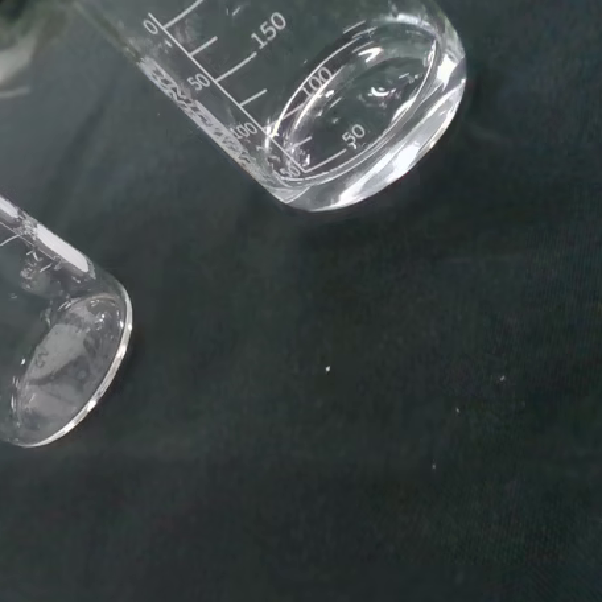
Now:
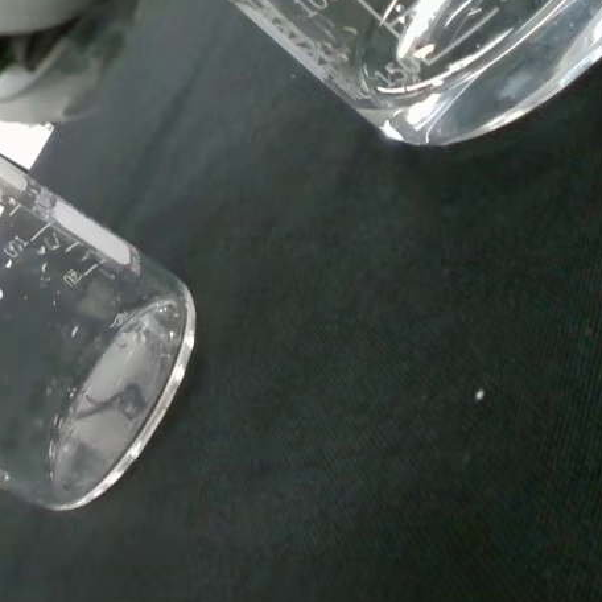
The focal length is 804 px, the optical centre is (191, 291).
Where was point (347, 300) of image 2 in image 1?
[248, 307]
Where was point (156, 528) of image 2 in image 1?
[115, 453]
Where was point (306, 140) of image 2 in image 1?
[212, 185]
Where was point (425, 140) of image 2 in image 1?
[299, 206]
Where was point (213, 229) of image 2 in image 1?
[138, 241]
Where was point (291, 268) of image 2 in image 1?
[206, 280]
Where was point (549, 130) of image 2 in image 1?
[372, 214]
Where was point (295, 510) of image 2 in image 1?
[218, 436]
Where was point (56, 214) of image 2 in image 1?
[40, 234]
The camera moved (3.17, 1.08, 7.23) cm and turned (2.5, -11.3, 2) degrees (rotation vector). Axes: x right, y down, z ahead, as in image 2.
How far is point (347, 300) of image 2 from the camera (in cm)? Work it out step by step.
Match in image 1: (248, 307)
Lens distortion: small
Corrected for the turn = (248, 307) rotated by (-2.5, 11.3, -2) degrees = (413, 338)
Parallax in x = 413 - 347 = 66 px
Pixels from centre = 413 - 191 = 222 px
Depth = (focal length * move right - pixels from centre * move ahead) / parallax = (804 * 3.17 - 222 * 7.23) / 66 = (2548.68 - 1605.06) / 66 = 943.62 / 66 = 14.3 cm
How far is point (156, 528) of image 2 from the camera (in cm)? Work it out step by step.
Match in image 1: (115, 453)
Lens distortion: small
Corrected for the turn = (115, 453) rotated by (-2.5, 11.3, -2) degrees = (281, 490)
Parallax in x = 281 - 156 = 125 px
Pixels from centre = 281 - 191 = 90 px
Depth = (focal length * move right - pixels from centre * move ahead) / parallax = (804 * 3.17 - 90 * 7.23) / 125 = (2548.68 - 650.7) / 125 = 1897.98 / 125 = 15.2 cm
